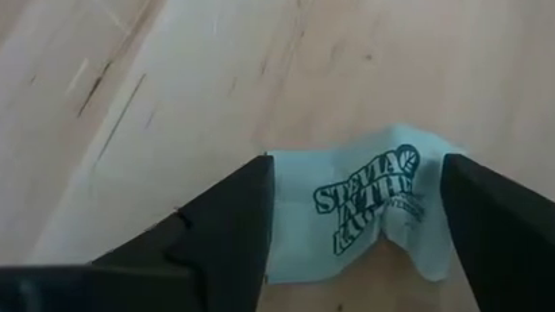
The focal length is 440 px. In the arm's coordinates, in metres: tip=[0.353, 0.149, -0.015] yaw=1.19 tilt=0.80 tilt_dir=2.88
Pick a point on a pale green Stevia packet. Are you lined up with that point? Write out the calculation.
Pale green Stevia packet: at (357, 207)
Going straight down, the gripper lands at: (369, 179)
Offset right in the picture ≈ -0.003 m
Offset up in the picture ≈ -0.008 m
Picture right, in the arm's axes = (cos(yaw), sin(yaw)) = (cos(1.19), sin(1.19)) = (0.372, 0.928)
Picture up, in the arm's axes = (-sin(yaw), cos(yaw)) = (-0.928, 0.372)
Move = offset right × picture right + offset up × picture up = -0.003 × (0.372, 0.928) + (-0.008) × (-0.928, 0.372) = (0.006, -0.006) m
Target = tip + move = (0.353, 0.149) + (0.006, -0.006) = (0.359, 0.143) m
Length of the move = √(0.006² + (-0.006)²) = 0.008 m
Lined up (within 0.02 m)? 0.008 < 0.02, so yes
